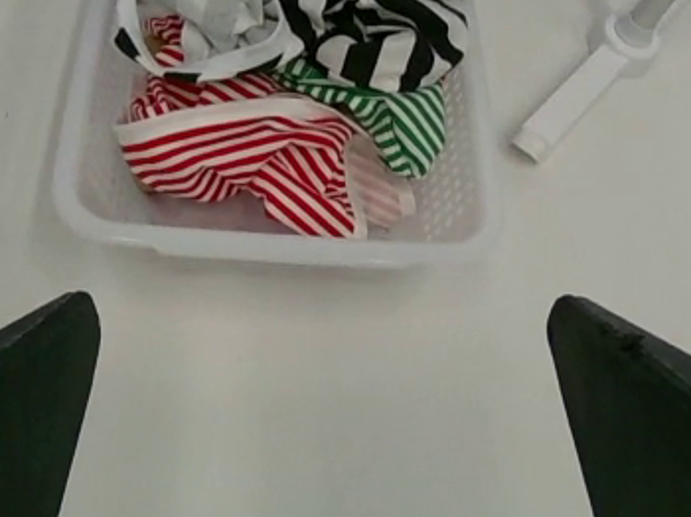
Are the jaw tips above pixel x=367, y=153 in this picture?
no
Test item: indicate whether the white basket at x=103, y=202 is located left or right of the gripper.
left
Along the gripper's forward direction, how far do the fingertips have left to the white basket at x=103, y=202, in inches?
8.6
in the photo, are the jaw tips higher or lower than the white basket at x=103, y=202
lower
